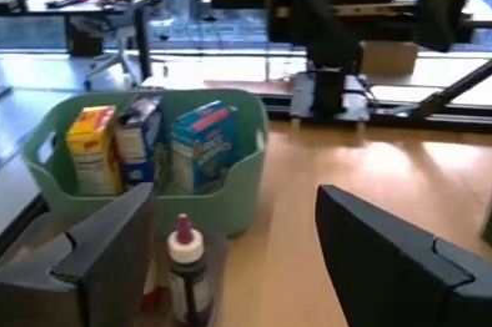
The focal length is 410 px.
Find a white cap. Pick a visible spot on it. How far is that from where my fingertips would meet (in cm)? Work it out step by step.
Where the fingertips would meet: at (234, 202), depth ≈ 11.0 cm
White cap: at (184, 252), depth ≈ 33.2 cm
Forward = object depth - fingertip depth = 33.2 - 11.0 = 22.2 cm
Right of the fingertips ≈ -2.1 cm
Down from the fingertips ≈ 8.0 cm
Straight-line distance = sqrt(forward^2 + right^2 + down^2) = sqrt(22.2^2 + (-2.1)^2 + 8.0^2) = 23.7 cm
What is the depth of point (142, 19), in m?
2.238
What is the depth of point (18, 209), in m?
1.926
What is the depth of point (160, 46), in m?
3.272
